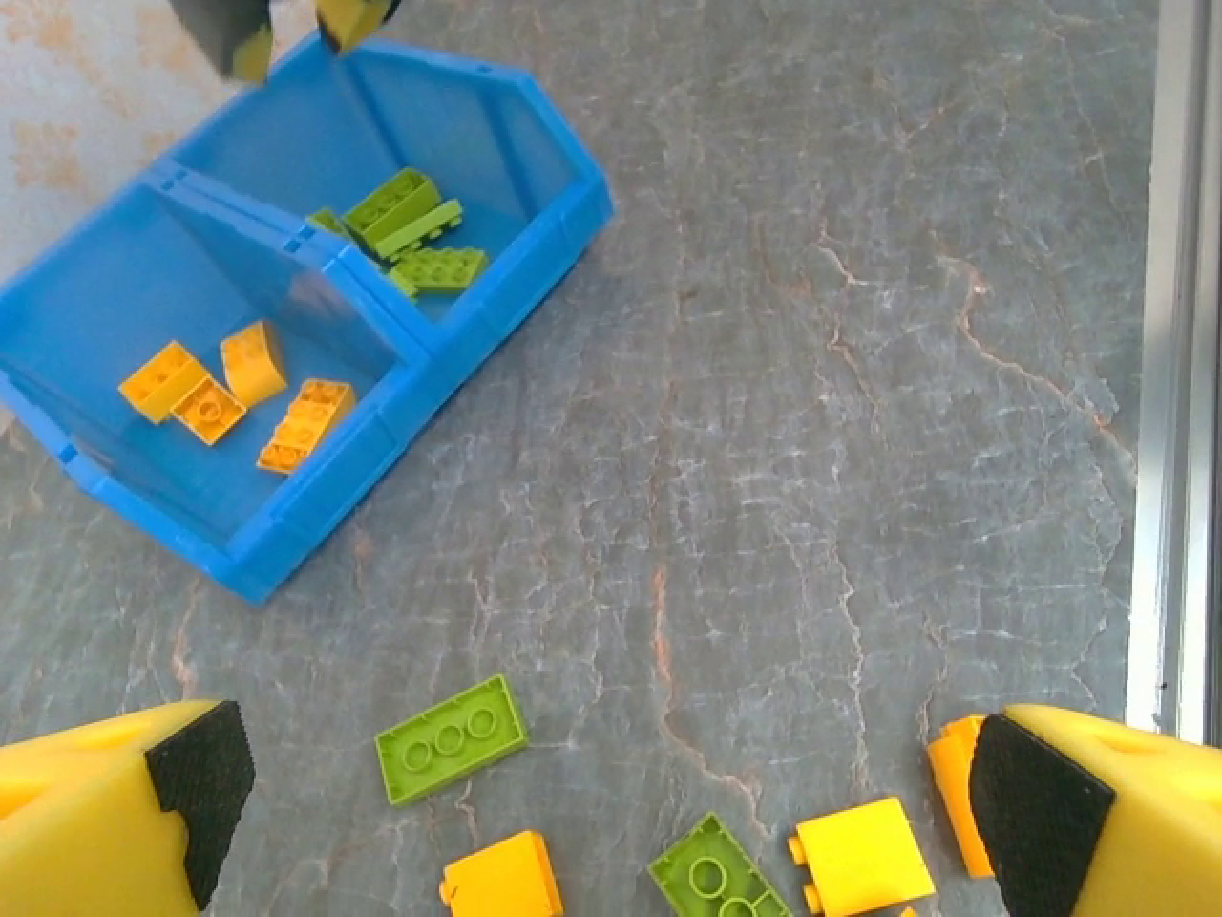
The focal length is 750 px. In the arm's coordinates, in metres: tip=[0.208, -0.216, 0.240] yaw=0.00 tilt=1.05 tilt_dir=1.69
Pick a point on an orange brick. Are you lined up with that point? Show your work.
Orange brick: at (863, 853)
Spot straight below the gripper: (747, 880)
Error right in the picture: about 0.041 m
Error up in the picture: about 0.008 m
Picture right, in the arm's axes = (cos(yaw), sin(yaw)) = (cos(0.00), sin(0.00)) = (1.000, 0.000)
Picture up, in the arm's axes = (-sin(yaw), cos(yaw)) = (0.000, 1.000)
Move = error right * picture right + error up * picture up = 0.041 * (1.000, 0.000) + 0.008 * (0.000, 1.000) = (0.041, 0.008) m
New position = tip + move = (0.208, -0.216) + (0.041, 0.008) = (0.249, -0.208) m
Length of the move = sqrt(0.041^2 + 0.008^2) = 0.042 m
Lined up (within 0.02 m)? 0.042 >= 0.02, so no
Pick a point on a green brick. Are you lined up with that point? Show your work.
Green brick: at (449, 738)
Spot straight below the gripper: (747, 880)
Error right in the picture: about -0.126 m
Error up in the picture: about 0.059 m
Picture right, in the arm's axes = (cos(yaw), sin(yaw)) = (cos(0.00), sin(0.00)) = (1.000, 0.000)
Picture up, in the arm's axes = (-sin(yaw), cos(yaw)) = (0.000, 1.000)
Move = error right * picture right + error up * picture up = -0.126 * (1.000, 0.000) + 0.059 * (0.000, 1.000) = (-0.126, 0.059) m
New position = tip + move = (0.208, -0.216) + (-0.126, 0.059) = (0.082, -0.157) m
Length of the move = sqrt((-0.126)^2 + 0.059^2) = 0.139 m
Lined up (within 0.02 m)? 0.139 >= 0.02, so no
